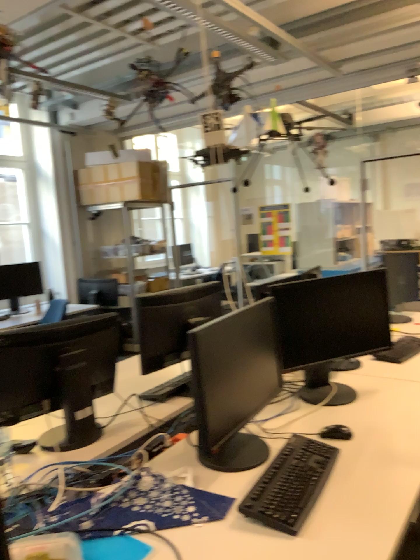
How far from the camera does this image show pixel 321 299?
6.42 ft

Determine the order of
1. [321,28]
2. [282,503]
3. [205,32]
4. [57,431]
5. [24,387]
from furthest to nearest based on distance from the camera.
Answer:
[321,28] → [205,32] → [57,431] → [24,387] → [282,503]

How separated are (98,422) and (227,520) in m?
0.86

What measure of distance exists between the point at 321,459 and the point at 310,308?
0.65m

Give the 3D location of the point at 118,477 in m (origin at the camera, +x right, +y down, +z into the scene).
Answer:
(-0.28, 0.60, 1.43)

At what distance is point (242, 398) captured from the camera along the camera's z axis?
60.5 inches

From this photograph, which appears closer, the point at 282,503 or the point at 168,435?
the point at 282,503

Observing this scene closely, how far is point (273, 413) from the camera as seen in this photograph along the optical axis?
6.12 ft

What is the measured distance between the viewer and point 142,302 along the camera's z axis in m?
2.07

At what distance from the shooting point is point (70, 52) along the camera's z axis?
416cm

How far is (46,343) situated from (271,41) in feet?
10.4

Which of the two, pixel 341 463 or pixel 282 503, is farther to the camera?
pixel 341 463

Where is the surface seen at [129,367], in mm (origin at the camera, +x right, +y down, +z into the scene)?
(-375, 409, 2160)

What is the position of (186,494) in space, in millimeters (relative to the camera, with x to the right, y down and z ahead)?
(-70, 610, 1330)

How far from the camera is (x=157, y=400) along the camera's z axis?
2.12m

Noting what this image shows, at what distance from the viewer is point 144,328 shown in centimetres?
208

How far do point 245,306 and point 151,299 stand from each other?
2.06 ft

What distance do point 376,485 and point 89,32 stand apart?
384 centimetres

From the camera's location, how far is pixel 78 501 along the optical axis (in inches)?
47.2

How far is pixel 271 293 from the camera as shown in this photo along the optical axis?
6.08 ft

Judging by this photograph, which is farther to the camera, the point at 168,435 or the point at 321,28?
the point at 321,28

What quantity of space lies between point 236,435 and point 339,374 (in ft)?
2.69

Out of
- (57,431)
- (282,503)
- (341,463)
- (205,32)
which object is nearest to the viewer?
(282,503)
